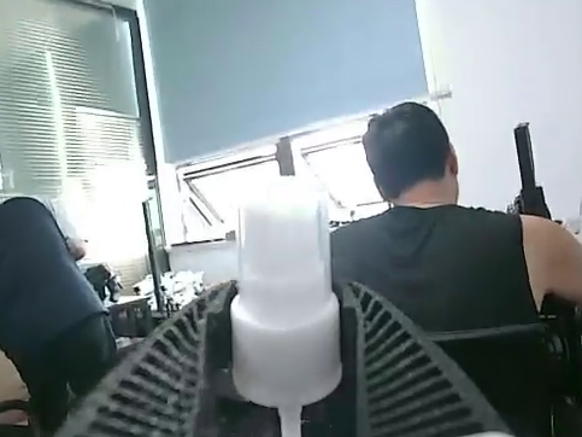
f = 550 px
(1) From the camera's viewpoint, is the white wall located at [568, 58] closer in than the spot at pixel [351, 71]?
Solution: yes
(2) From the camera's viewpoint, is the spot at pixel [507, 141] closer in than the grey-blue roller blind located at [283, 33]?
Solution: yes
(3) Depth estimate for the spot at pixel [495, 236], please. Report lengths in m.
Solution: 0.863 metres
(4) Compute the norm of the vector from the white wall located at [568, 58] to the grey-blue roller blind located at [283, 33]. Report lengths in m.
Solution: 1.267 metres
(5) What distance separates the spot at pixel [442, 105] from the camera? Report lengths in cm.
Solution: 205.9 centimetres
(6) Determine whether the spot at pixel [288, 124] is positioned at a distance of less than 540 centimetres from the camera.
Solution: yes
